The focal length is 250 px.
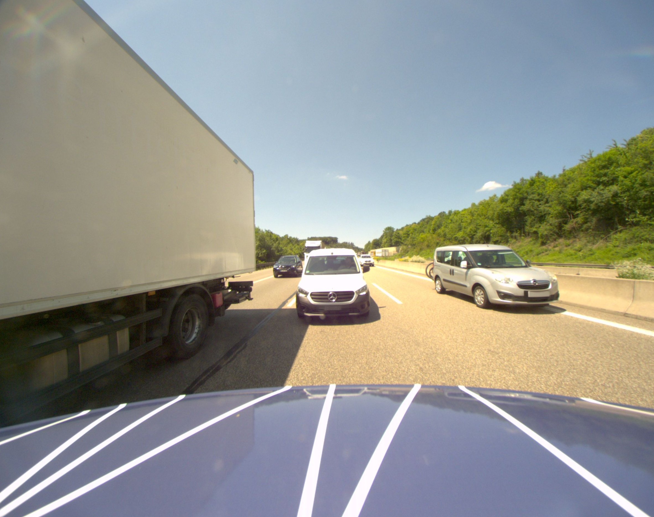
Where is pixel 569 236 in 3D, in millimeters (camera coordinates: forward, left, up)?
(38424, -37961, 3345)

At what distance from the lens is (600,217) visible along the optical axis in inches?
1309

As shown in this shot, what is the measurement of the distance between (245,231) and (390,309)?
4.69 m

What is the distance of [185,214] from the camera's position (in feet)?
12.8

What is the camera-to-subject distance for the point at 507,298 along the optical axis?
6.66 meters

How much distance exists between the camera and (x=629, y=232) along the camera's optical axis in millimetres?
28207

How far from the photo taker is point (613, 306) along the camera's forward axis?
579 cm

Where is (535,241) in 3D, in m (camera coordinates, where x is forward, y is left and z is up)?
(43.55, -36.98, 2.97)

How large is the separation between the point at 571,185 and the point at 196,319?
54.5m

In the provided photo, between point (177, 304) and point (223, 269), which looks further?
point (223, 269)

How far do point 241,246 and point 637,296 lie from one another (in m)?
8.97

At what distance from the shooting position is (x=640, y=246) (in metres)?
26.0

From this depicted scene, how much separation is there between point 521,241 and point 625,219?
20006 mm

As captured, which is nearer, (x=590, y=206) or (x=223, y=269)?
(x=223, y=269)

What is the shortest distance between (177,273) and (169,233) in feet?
1.90

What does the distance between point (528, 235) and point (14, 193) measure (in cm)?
6268

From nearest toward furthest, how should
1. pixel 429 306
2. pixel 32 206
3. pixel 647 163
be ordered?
pixel 32 206
pixel 429 306
pixel 647 163

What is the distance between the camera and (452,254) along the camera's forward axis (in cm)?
852

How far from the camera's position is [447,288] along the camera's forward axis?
346 inches

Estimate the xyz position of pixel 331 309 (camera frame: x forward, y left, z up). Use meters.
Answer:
(5.80, -0.10, -1.19)

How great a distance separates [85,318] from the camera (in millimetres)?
2359

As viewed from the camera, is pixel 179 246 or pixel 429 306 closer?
pixel 179 246

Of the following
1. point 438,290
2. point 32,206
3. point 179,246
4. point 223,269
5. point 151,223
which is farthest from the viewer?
point 438,290
